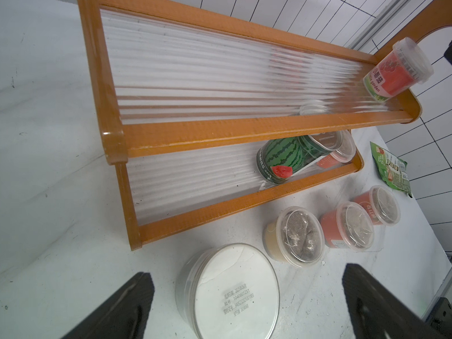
(1) What about the jar at 229,288, within 6 cm of the jaw tips?
Solution: No.
